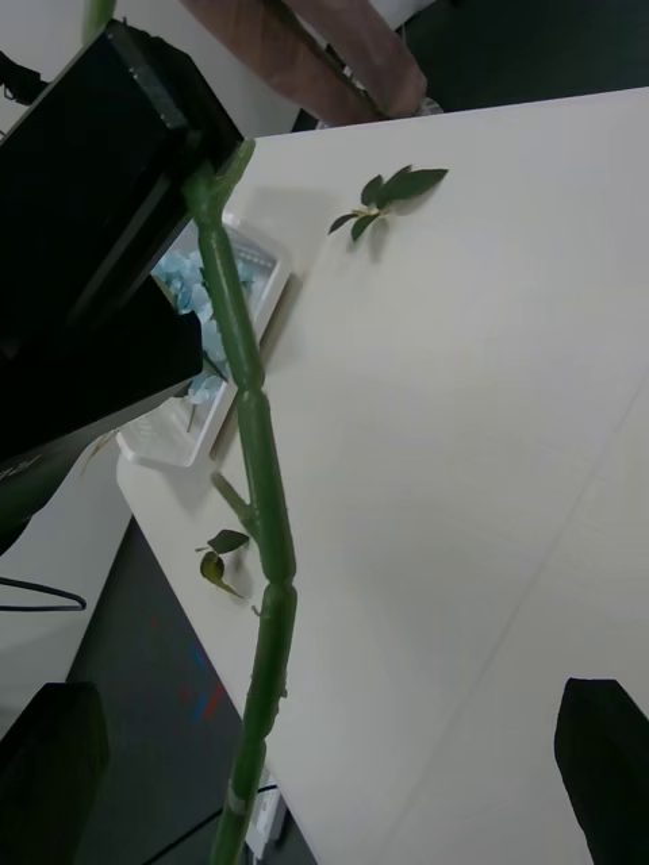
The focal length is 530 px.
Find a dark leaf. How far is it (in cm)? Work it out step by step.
Location: (223, 542)
Endpoints: (211, 548), (241, 534)
Apparent size = sqrt((241 - 211)**2 + (548 - 534)**2) = 33 px
True size ~ 4.2 cm
Depth = focal length * true size / apparent size = 530 * 4.2 / 33 = 67.5 cm
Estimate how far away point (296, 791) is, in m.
0.527
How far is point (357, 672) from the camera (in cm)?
50.5
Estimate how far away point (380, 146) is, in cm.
67.7
